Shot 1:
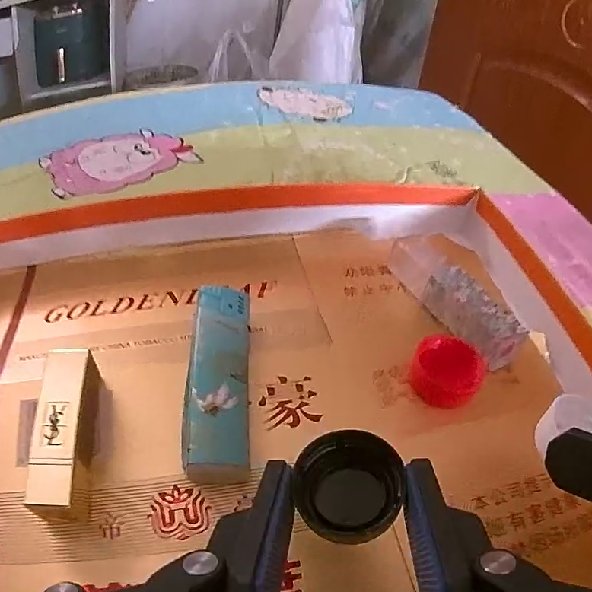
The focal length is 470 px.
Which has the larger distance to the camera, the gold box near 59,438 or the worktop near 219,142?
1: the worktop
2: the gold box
1

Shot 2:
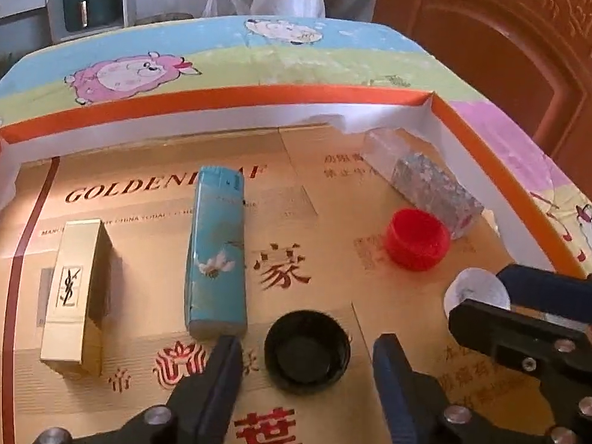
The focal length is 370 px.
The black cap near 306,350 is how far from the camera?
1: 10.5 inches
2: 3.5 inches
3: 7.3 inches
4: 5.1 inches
4

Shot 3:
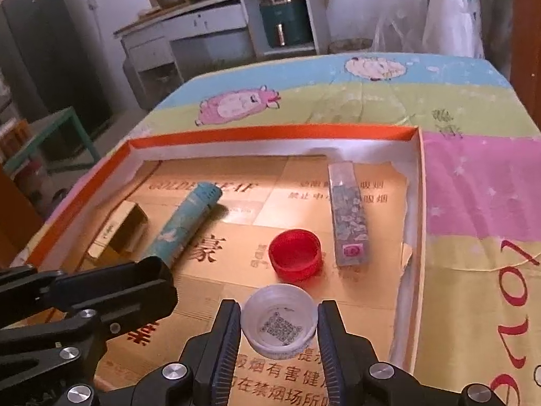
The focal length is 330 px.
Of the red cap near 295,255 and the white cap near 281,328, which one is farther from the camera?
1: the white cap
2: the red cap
2

